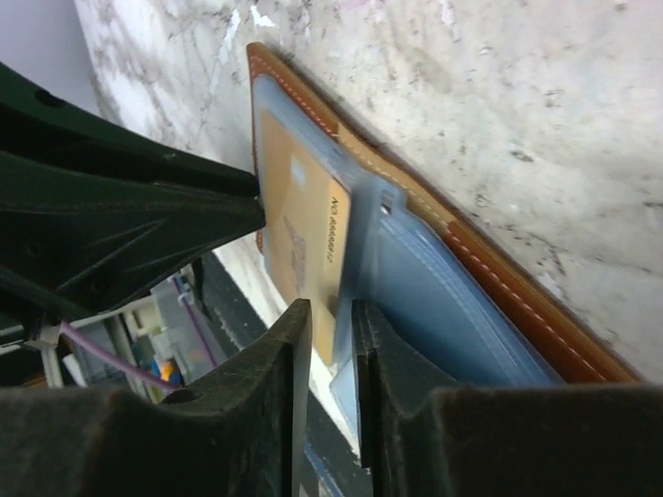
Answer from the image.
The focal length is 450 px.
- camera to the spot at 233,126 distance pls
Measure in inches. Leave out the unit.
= 8.4
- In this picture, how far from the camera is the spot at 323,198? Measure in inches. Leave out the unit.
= 5.3
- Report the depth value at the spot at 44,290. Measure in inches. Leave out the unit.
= 6.4
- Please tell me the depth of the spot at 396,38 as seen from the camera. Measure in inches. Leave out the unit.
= 4.1
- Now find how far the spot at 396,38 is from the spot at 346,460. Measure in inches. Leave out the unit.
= 8.1
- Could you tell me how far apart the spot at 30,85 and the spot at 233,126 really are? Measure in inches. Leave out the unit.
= 3.1
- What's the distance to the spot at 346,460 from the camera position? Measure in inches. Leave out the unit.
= 9.2
